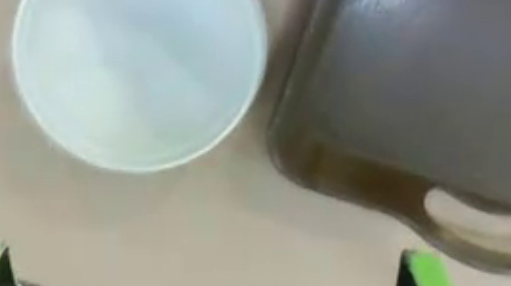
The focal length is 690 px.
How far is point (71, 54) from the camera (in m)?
0.340
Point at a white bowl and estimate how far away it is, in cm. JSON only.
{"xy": [140, 44], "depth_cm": 34.8}
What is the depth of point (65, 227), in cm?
37.5
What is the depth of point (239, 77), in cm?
32.4
